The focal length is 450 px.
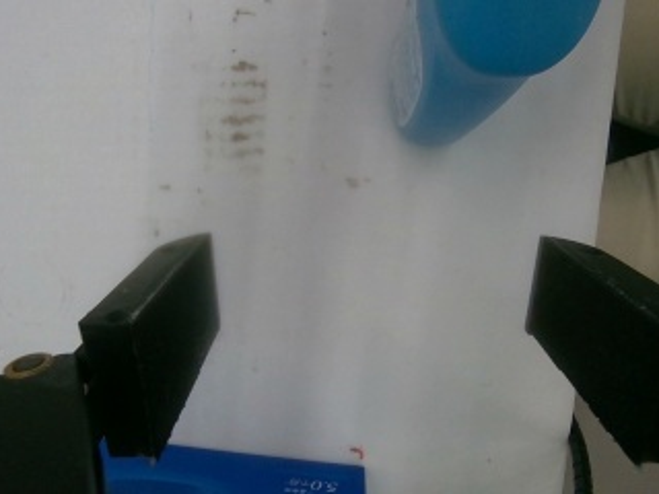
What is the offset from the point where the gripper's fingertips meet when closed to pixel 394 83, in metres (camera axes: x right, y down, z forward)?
(0.029, -0.106, 0.155)

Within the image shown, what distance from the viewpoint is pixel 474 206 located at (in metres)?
0.293

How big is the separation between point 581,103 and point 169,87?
267mm

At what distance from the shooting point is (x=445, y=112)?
0.195m

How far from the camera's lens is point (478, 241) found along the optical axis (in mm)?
295

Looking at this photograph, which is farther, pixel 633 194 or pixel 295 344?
pixel 633 194

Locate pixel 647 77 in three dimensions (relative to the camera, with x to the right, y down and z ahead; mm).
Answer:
(300, -161, 418)

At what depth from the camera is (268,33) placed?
28.7 centimetres

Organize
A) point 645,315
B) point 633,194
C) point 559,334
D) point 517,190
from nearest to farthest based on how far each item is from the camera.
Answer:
point 645,315, point 559,334, point 517,190, point 633,194

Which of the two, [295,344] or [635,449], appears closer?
[635,449]

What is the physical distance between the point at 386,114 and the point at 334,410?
0.203 meters

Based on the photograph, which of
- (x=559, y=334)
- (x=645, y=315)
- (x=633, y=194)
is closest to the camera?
(x=645, y=315)

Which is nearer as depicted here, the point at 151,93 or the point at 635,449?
the point at 635,449

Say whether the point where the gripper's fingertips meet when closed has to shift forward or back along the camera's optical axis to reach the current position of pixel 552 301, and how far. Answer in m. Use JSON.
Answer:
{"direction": "back", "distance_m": 0.018}

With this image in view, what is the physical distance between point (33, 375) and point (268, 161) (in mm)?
242

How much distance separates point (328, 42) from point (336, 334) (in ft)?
0.630

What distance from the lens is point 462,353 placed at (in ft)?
0.992

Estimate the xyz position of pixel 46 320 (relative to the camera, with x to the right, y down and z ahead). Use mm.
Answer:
(-199, 51, 313)

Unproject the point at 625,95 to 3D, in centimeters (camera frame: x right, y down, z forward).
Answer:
(29.2, -15.0, 43.8)

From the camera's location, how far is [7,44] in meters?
0.295

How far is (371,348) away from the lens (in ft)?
0.999

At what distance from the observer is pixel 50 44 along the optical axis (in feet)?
0.964

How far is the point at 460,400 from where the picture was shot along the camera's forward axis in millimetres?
305

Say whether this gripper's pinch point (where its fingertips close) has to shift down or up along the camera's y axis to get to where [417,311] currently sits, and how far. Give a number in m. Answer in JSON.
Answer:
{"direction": "down", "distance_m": 0.036}

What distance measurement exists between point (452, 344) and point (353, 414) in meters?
0.084

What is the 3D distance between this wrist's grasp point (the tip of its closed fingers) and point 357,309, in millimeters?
192

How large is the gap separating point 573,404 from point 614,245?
0.177 meters
